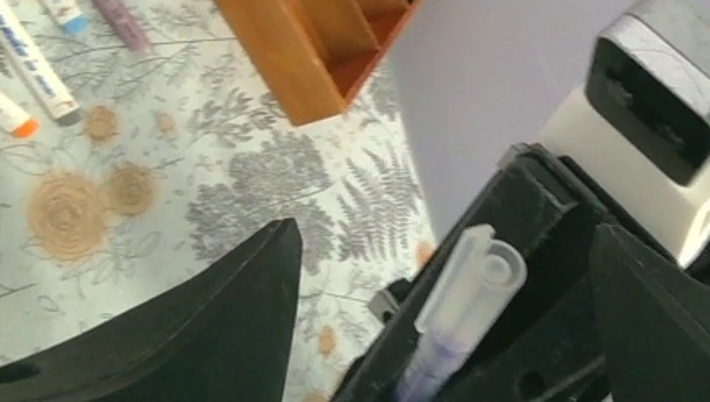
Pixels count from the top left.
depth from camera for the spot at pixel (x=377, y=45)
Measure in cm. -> 58.5 cm
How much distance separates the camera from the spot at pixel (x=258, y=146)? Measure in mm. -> 504 mm
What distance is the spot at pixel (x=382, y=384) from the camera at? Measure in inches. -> 7.6 in
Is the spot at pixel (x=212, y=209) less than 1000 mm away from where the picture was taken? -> yes
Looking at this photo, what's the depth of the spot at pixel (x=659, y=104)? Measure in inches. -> 6.8 in
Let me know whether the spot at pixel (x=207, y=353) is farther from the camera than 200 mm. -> no
